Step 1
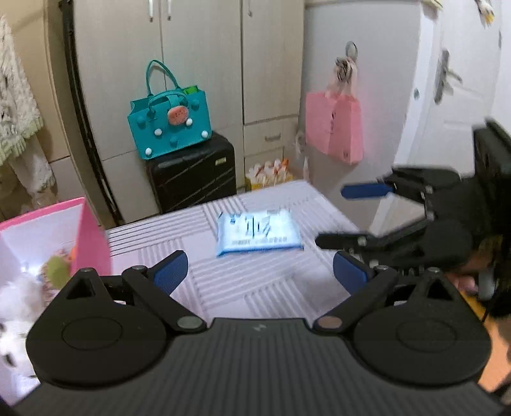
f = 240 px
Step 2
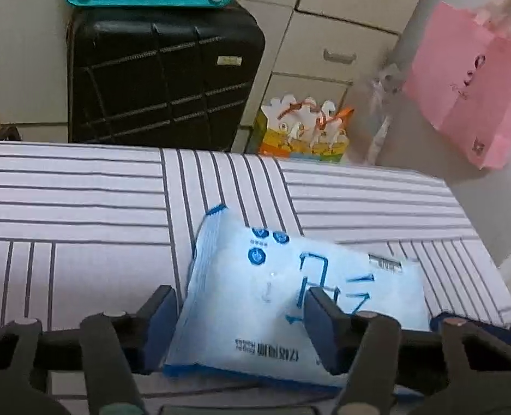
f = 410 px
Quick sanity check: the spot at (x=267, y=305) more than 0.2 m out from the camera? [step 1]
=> yes
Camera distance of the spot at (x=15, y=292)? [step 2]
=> Maybe 0.146 m.
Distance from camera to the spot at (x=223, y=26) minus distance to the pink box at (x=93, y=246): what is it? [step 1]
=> My estimate is 0.561 m.
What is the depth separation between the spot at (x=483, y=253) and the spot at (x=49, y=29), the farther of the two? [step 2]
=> 0.483 m farther.
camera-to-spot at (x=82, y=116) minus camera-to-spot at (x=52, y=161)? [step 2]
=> by 0.495 m
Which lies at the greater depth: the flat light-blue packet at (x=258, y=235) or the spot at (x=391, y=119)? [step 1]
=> The spot at (x=391, y=119) is further.
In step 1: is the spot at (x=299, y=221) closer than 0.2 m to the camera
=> no
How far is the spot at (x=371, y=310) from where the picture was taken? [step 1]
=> It's 0.064 m away.
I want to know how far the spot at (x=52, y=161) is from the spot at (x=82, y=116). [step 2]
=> About 0.558 m, straight-line.
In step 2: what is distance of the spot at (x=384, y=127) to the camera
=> Its depth is about 1.047 m.
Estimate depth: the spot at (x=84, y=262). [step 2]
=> Roughly 0.167 m.
